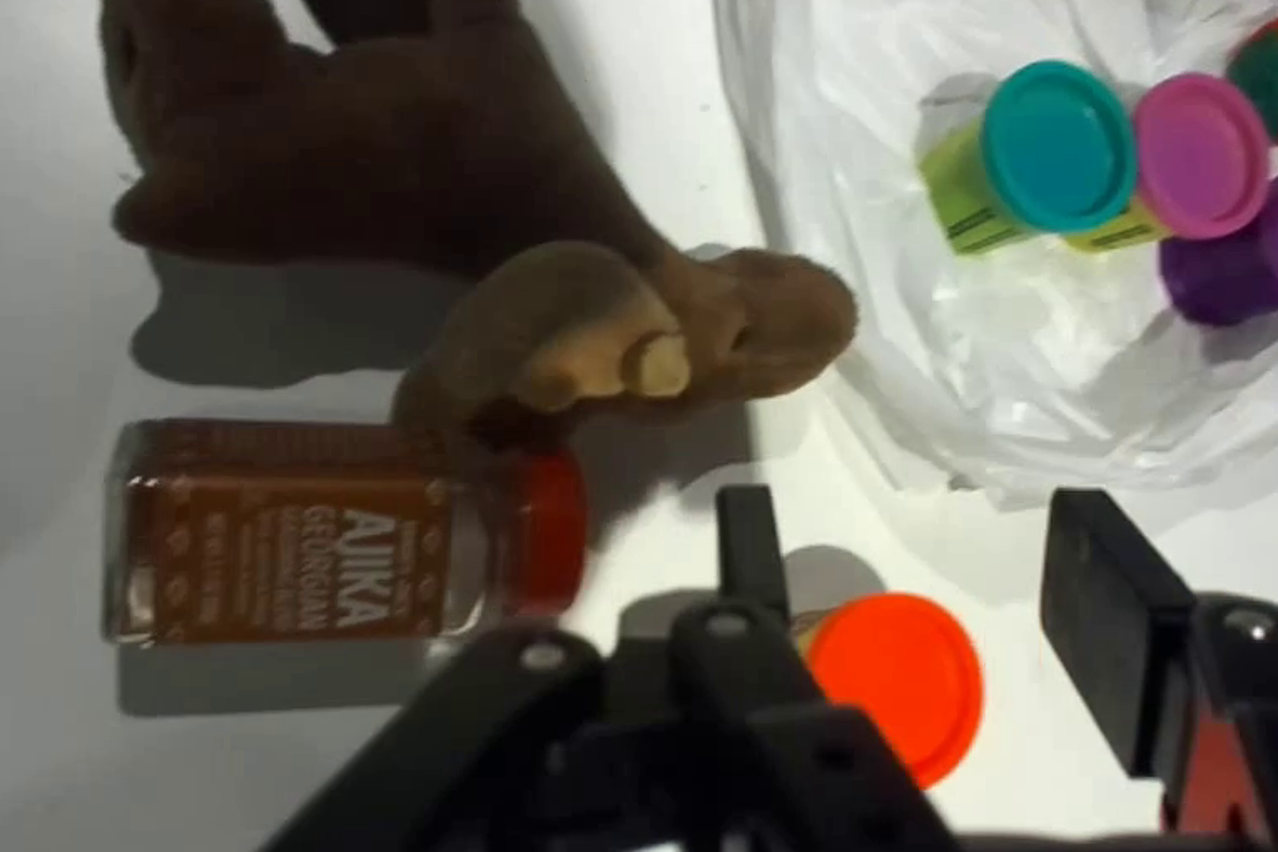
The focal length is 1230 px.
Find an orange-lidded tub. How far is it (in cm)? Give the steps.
Pixel: (906, 690)
Endpoints: (838, 607), (974, 737)
Size in pixels = √((974 - 838)² + (737 - 607)²) = 188 px
Physical size ≈ 5.0 cm
Depth = focal length · physical size / size in pixels = 1230 · 5.0 / 188 = 32.7 cm
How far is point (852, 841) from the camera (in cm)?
8.7
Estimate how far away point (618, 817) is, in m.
0.118
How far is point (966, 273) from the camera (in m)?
0.396
